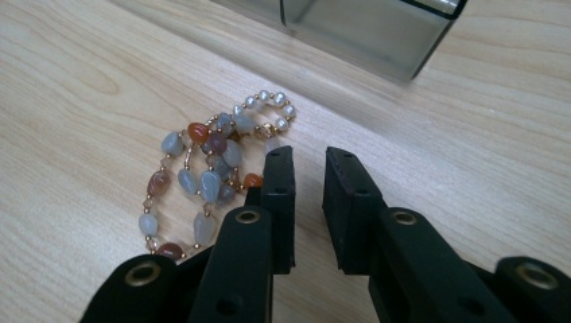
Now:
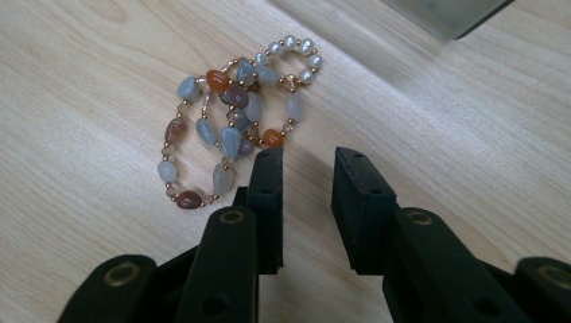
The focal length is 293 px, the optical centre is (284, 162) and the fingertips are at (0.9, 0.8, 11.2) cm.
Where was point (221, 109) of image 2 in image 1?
[203, 161]
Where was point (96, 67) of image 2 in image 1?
[88, 134]
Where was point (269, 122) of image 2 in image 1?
[249, 169]
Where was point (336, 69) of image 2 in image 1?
[308, 116]
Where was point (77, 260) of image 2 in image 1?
out of view
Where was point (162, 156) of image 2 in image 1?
[143, 209]
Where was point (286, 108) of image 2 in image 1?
[264, 153]
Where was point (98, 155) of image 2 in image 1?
[80, 214]
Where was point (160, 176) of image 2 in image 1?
[141, 230]
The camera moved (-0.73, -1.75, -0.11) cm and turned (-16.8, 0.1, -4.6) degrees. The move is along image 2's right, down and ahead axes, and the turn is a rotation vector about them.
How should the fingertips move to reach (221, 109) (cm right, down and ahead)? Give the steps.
Match in image 1: (203, 161)
Lens distortion: small
Without the rotation = (203, 161) rotated by (16.8, -0.1, 4.6) degrees = (202, 65)
Disparity in y = 65 - 109 = -44 px
Pixels from centre = 65 - 162 = -97 px
Depth = (focal length · move down - pixels from centre · move ahead) / disparity = (293 · (-1.75) - (-97) · (-0.11)) / (-44) = (-512.75 - 10.67) / (-44) = -523.42 / (-44) = 11.9 cm
Right of the camera = (x - centre x) · depth / focal length = (221 - 284) · 11.9 / 293 = -2.6 cm
Down from the camera = (y - centre y) · depth / focal length = (109 - 162) · 11.9 / 293 = -2.2 cm
From the fingertips = (right, down, depth) - fingertips = (-2.6, -2.2, 11.9) - (0.9, 0.8, 11.2) = (-3.5, -3.0, 0.7) cm
Between the fingers? no
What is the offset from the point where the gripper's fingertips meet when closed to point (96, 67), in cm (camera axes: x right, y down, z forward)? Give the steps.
Match in image 1: (88, 134)
Lens distortion: small
Without the rotation = (88, 134) rotated by (16.8, -0.1, 4.6) degrees = (77, 24)
Disparity in y = 24 - 67 = -43 px
Pixels from centre = 24 - 162 = -138 px
Depth = (focal length · move down - pixels from centre · move ahead) / disparity = (293 · (-1.75) - (-138) · (-0.11)) / (-43) = (-512.75 - 15.18) / (-43) = -527.93 / (-43) = 12.3 cm
Right of the camera = (x - centre x) · depth / focal length = (96 - 284) · 12.3 / 293 = -7.9 cm
Down from the camera = (y - centre y) · depth / focal length = (67 - 162) · 12.3 / 293 = -4.0 cm
From the fingertips = (right, down, depth) - fingertips = (-7.9, -4.0, 12.3) - (0.9, 0.8, 11.2) = (-8.8, -4.8, 1.1) cm
Between the fingers? no
